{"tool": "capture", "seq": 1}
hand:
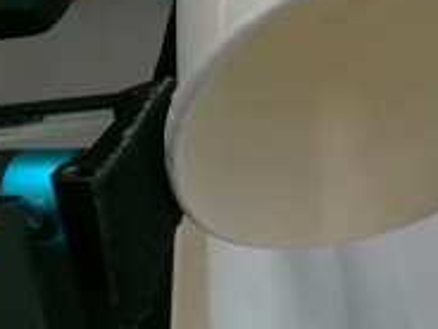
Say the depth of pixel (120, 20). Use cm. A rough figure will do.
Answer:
About 204 cm
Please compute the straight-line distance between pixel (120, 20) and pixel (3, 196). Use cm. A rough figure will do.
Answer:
About 206 cm
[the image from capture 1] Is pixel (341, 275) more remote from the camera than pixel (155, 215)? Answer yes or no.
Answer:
Yes
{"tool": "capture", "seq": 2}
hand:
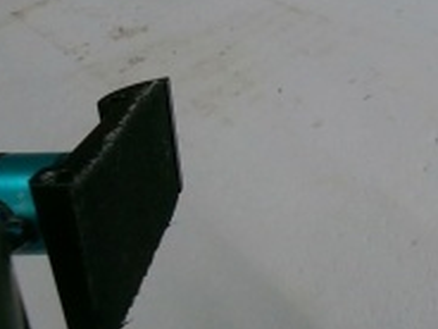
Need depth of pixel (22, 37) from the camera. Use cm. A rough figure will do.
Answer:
About 32 cm
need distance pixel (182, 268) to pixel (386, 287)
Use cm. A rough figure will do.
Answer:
About 7 cm
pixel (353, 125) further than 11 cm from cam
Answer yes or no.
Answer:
Yes
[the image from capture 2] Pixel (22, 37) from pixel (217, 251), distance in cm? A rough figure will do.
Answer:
About 20 cm
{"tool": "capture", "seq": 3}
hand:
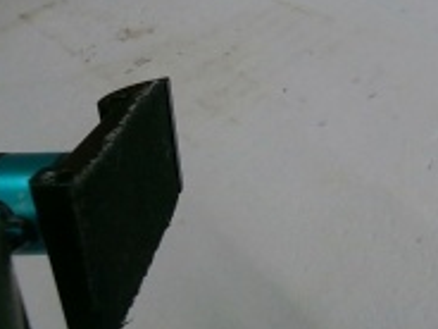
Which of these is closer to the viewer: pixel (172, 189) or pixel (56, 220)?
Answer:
Pixel (56, 220)
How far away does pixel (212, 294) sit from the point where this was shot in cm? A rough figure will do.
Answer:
About 19 cm
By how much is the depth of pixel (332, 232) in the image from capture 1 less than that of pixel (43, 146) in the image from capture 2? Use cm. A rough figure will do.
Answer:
14 cm
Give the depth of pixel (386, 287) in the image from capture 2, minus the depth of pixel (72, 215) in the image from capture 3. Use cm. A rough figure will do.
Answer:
10 cm
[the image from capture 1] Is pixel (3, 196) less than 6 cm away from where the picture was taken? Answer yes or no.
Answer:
No
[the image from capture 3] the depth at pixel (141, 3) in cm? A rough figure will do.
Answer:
About 34 cm
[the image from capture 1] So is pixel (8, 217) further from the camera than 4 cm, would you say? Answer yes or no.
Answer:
Yes
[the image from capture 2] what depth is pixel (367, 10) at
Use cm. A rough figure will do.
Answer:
About 31 cm
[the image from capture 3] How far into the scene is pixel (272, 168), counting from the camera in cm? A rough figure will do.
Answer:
About 23 cm
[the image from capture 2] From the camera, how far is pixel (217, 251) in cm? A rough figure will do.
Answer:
About 20 cm
